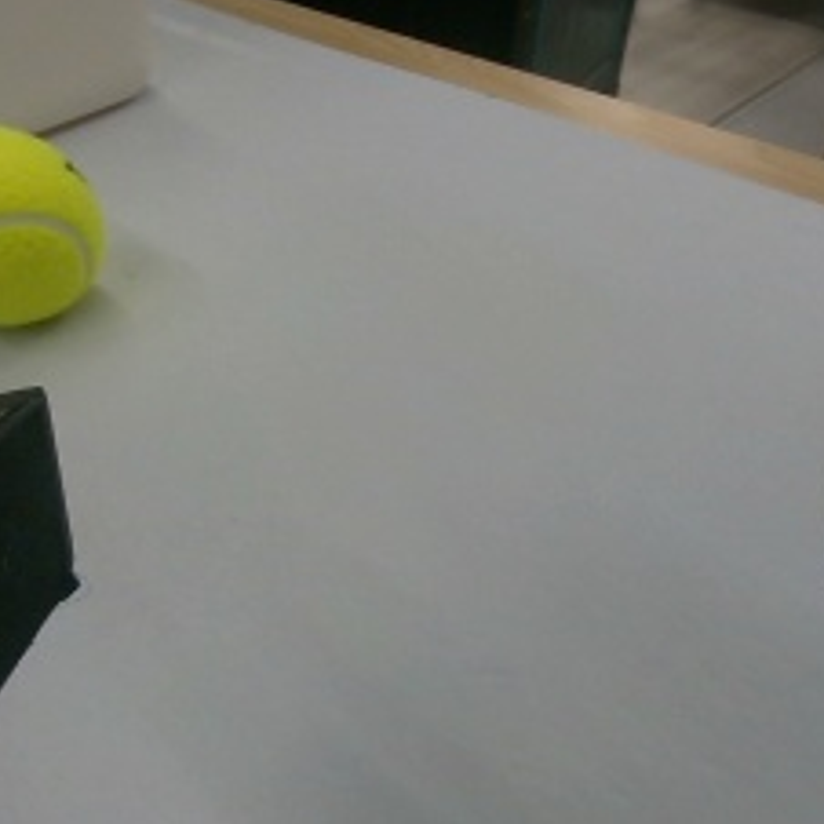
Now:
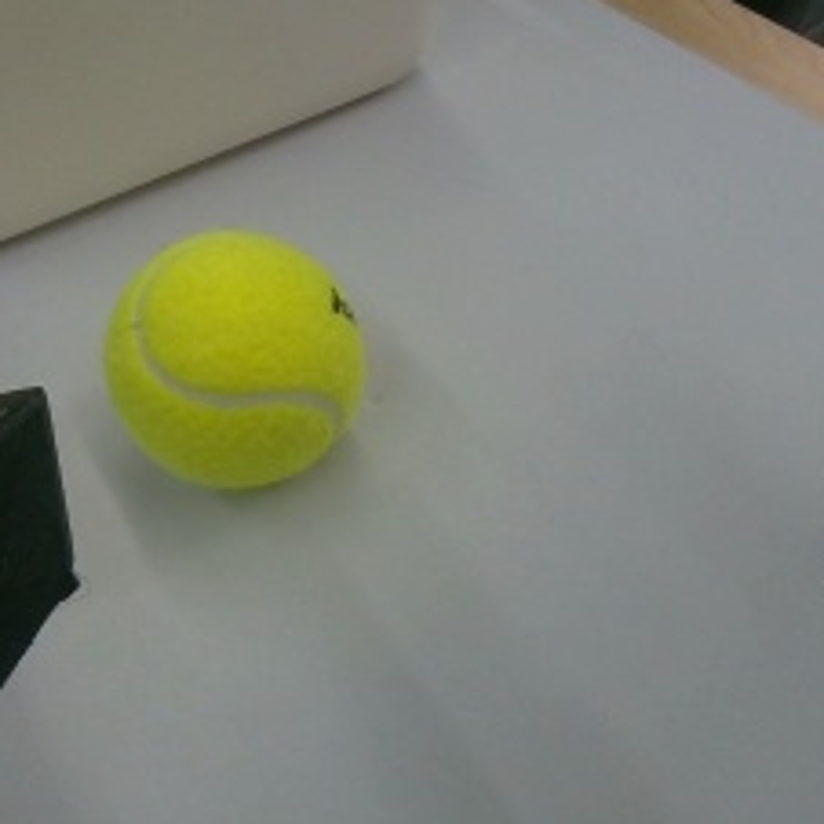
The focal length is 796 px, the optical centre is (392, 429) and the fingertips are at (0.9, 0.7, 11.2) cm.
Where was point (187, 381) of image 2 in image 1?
out of view
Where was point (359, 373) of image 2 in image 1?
[97, 218]
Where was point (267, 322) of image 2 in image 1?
[12, 165]
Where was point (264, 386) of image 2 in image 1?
[15, 209]
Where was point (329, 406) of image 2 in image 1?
[75, 237]
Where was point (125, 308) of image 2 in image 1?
out of view
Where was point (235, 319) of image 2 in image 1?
out of view
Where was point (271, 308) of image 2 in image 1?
[15, 156]
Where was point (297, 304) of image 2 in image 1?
[36, 157]
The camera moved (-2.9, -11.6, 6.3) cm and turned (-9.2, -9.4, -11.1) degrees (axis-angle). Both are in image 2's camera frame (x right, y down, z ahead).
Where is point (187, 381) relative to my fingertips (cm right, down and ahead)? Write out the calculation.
Same point in image 1: out of view, so can't triangulate
Depth by eye ≈ 18.1 cm
Right of the camera = (x - centre x) * depth / focal length = (187 - 392) * 18.1 / 796 = -4.7 cm
Down from the camera = (y - centre y) * depth / focal length = (381 - 429) * 18.1 / 796 = -1.1 cm
Offset = (right, down, depth) - fingertips = (-4.7, -1.1, 18.1) - (0.9, 0.7, 11.2) = (-5.6, -1.8, 6.9) cm
Between the fingers? no
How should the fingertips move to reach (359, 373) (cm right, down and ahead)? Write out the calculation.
Same point in image 1: (97, 218)
Lens distortion: small
Without the rotation = (97, 218) rotated by (9.2, 9.4, 11.1) degrees = (283, 44)
Shift in y = 44 - 373 = -329 px
Pixels from centre = 44 - 429 = -385 px
Depth = (focal length * move down - pixels from centre * move ahead) / shift = (796 * (-11.6) - (-385) * 6.3) / (-329) = (-9233.6 - (-2425.5)) / (-329) = -6808.1 / (-329) = 20.7 cm
Right of the camera = (x - centre x) * depth / focal length = (359 - 392) * 20.7 / 796 = -0.9 cm
Down from the camera = (y - centre y) * depth / focal length = (373 - 429) * 20.7 / 796 = -1.5 cm
Offset = (right, down, depth) - fingertips = (-0.9, -1.5, 20.7) - (0.9, 0.7, 11.2) = (-1.8, -2.2, 9.5) cm
Between the fingers? no
